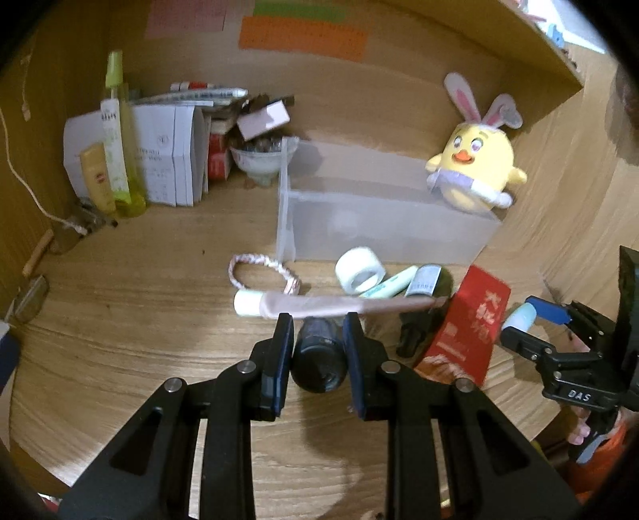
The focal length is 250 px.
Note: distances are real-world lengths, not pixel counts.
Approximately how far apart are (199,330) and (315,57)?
1.369 feet

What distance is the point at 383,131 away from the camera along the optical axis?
1.352ft

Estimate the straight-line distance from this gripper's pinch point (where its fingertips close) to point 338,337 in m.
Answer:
0.02

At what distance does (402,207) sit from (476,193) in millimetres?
225

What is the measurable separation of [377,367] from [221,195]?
314 millimetres

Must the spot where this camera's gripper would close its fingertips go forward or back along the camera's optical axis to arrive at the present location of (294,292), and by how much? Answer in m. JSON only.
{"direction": "forward", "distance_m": 0.075}

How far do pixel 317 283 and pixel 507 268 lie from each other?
30.3cm

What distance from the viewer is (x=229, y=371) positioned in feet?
0.24

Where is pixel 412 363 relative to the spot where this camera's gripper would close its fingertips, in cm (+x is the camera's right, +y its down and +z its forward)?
(7.4, 4.8, 4.1)

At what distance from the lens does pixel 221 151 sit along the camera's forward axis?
0.988 feet

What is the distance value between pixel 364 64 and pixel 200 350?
46.1 centimetres

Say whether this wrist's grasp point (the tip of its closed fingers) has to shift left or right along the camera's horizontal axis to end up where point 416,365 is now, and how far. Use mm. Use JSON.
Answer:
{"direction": "right", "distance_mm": 70}

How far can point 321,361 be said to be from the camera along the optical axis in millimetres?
94

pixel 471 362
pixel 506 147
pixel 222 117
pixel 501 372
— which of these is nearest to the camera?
pixel 471 362

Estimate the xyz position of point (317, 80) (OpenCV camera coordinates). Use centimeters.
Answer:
(-0.3, -29.8, 33.4)

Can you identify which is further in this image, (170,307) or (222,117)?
(222,117)

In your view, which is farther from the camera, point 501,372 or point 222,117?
point 222,117

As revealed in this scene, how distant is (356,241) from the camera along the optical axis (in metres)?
0.23

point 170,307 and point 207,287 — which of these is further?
point 207,287

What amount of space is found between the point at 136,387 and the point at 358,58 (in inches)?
20.07

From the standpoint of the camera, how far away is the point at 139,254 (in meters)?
0.21

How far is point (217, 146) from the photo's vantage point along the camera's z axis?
0.29 metres

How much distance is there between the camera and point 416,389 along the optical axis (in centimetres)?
6.2

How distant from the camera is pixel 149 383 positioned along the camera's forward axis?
0.13 meters

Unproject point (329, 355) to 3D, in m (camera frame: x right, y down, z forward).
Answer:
(0.004, 0.040, 0.095)

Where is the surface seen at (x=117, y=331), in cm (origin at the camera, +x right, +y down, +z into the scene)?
(-16.8, 6.0, 14.6)

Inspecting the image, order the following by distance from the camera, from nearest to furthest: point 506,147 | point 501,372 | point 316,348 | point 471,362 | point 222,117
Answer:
1. point 316,348
2. point 471,362
3. point 501,372
4. point 222,117
5. point 506,147
